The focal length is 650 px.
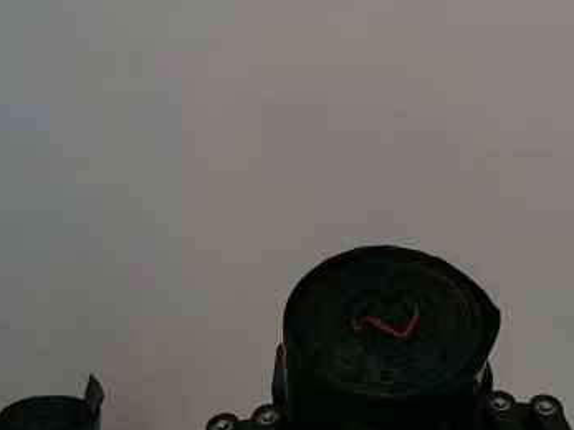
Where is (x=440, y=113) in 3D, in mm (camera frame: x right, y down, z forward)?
(88, -58, 364)

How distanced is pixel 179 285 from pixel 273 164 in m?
0.108

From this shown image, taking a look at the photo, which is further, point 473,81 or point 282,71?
point 282,71

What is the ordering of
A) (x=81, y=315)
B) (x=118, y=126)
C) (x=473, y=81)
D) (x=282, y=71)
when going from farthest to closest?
(x=81, y=315)
(x=118, y=126)
(x=282, y=71)
(x=473, y=81)

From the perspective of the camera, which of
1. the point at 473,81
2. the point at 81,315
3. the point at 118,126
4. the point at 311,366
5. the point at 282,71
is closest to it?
the point at 311,366

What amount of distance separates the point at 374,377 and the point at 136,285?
1.147 feet

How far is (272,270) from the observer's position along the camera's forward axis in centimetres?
42.4

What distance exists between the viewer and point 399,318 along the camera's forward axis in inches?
5.26

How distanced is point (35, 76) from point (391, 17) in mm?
224

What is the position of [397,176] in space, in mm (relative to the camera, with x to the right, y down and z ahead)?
(66, -23, 383)

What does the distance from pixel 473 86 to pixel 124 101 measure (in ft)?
0.692

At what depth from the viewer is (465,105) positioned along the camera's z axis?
1.177 ft

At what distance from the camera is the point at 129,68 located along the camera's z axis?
40.1 cm

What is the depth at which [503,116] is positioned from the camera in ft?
1.168

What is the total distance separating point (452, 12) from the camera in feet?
1.126

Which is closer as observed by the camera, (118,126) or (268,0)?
(268,0)

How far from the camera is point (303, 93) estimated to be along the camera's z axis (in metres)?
0.380

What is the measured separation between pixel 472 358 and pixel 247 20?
0.290 m

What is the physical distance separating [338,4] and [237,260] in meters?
0.173

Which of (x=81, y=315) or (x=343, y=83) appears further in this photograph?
(x=81, y=315)

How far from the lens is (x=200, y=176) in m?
0.414

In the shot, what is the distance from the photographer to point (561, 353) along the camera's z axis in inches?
15.63

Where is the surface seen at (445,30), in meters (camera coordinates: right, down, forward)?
(0.088, -0.102, 0.347)
